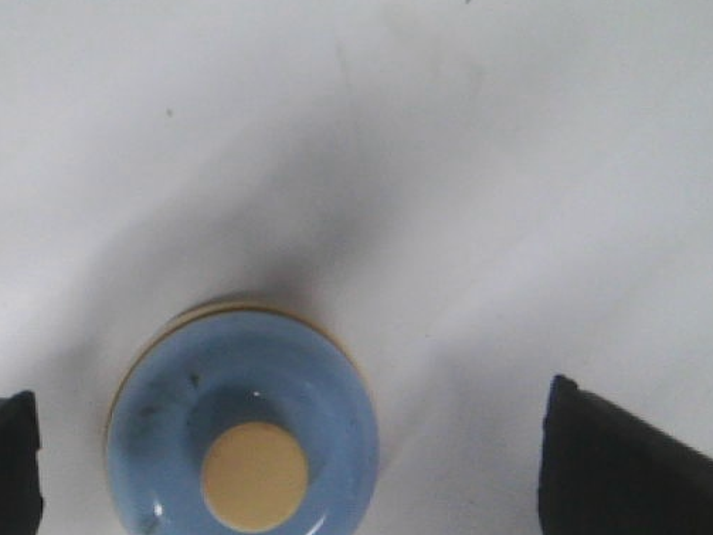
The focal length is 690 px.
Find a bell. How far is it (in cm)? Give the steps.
Location: (244, 464)
Edge pixels: (108, 448), (376, 448)
Span in pixels = 376 - 108 = 268 px
Real span ≈ 5.4 cm
Depth = focal length × real span / span in pixels = 690 × 5.4 / 268 = 13.9 cm
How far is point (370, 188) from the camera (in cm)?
17.4
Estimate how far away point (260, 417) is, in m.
0.13
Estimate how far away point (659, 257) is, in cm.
18.4
